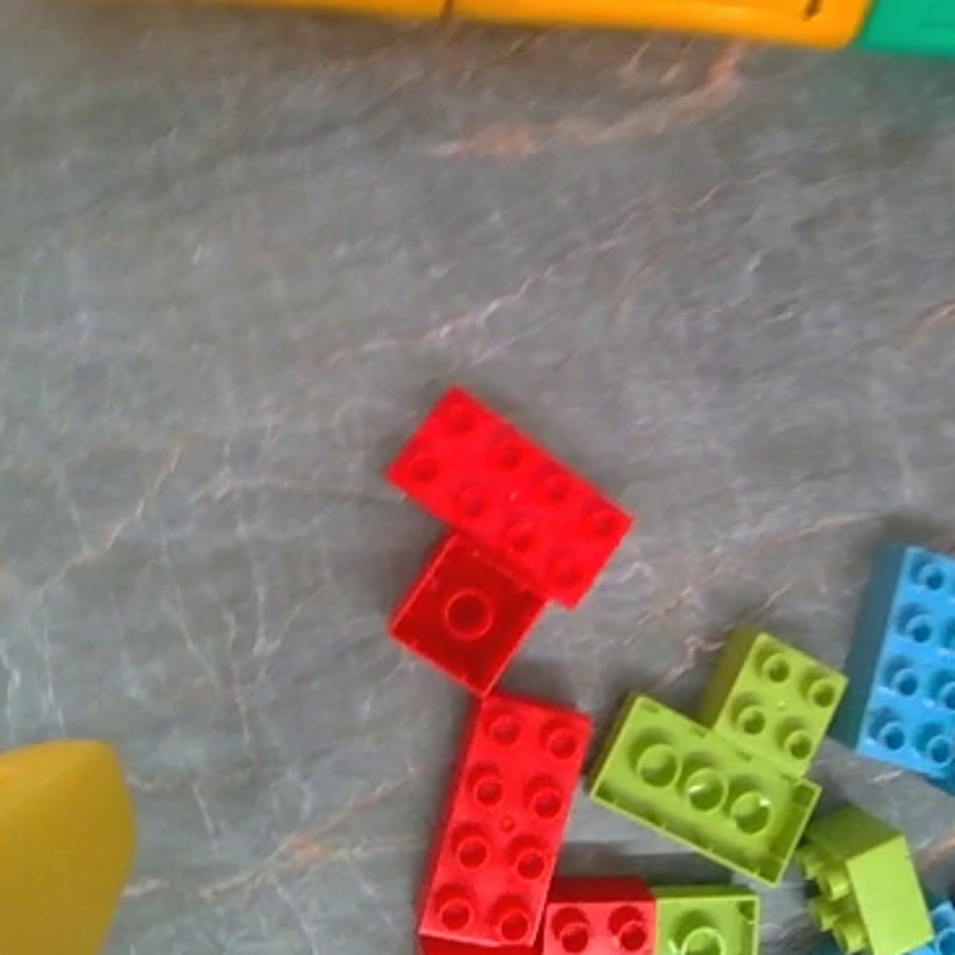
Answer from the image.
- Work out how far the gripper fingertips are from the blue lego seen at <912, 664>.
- 9.2 inches
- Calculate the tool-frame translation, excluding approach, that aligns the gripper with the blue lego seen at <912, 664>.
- 3.5 inches to the right / 5.1 inches down
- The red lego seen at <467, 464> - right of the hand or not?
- no
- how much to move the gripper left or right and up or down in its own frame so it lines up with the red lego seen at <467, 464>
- 1.6 inches to the left / 2.4 inches down
